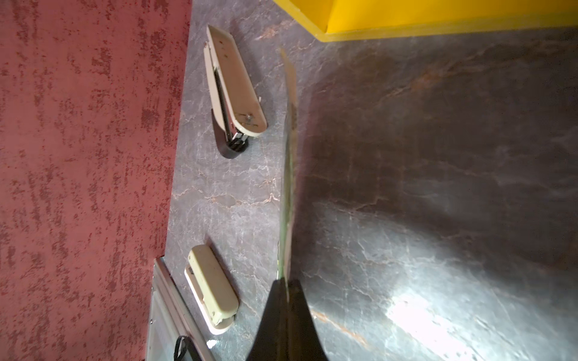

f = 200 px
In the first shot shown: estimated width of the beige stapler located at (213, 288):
5.0cm
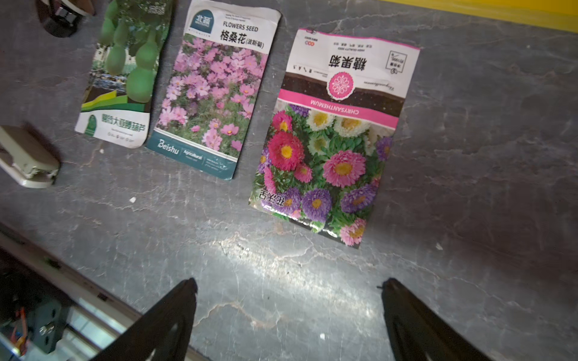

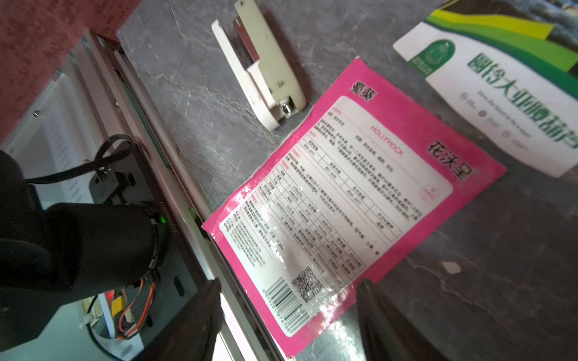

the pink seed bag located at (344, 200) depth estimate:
13.9cm
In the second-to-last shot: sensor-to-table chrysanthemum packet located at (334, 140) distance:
18.9cm
